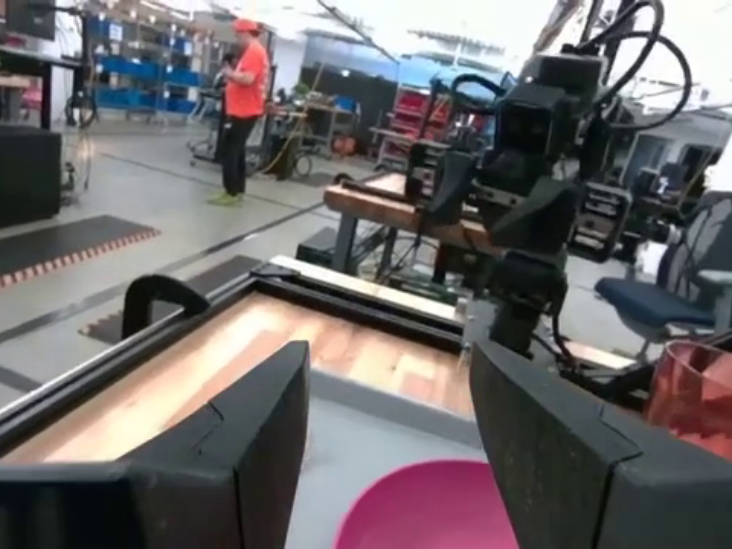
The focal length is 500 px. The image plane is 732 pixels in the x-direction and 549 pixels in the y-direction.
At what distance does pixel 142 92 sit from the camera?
524.4 cm

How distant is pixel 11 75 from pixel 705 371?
401.3 cm

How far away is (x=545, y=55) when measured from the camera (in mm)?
428

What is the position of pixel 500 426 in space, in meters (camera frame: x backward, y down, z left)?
(-0.090, 0.028, -0.025)

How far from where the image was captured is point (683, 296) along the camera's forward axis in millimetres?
2469

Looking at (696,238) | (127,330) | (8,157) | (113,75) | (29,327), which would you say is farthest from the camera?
(113,75)

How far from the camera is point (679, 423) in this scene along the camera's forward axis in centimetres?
36.2

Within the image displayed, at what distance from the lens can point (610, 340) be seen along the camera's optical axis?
9.578 ft

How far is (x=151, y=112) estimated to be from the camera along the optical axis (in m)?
5.276

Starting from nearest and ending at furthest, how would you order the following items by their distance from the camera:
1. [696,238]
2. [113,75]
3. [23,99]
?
1. [696,238]
2. [23,99]
3. [113,75]

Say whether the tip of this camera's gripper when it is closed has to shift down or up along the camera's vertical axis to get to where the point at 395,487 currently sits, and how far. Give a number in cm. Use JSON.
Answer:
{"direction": "down", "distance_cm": 13.3}

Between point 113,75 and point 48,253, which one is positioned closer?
point 48,253

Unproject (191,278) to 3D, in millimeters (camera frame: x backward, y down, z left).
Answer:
(-2774, 22, 993)

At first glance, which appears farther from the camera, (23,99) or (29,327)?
(23,99)

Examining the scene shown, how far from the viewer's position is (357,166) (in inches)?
209.94

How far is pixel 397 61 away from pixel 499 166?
502.3cm

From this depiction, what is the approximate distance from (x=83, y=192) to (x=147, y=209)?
564mm

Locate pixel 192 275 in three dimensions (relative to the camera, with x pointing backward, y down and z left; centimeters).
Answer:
(-280.2, 0.5, 99.5)

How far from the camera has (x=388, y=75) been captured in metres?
5.128

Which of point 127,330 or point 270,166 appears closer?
point 127,330

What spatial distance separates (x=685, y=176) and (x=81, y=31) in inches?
208.16

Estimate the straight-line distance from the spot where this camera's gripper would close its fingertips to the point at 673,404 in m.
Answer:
0.345

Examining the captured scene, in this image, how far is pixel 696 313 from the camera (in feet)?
7.473

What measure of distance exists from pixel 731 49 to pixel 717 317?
316.1 cm

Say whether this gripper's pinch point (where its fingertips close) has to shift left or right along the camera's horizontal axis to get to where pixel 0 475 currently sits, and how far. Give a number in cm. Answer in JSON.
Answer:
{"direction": "left", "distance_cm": 3.2}

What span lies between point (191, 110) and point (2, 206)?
10.227 feet

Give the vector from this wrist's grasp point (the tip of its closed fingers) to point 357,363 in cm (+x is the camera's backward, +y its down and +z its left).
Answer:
(-47.4, 8.6, 1.7)
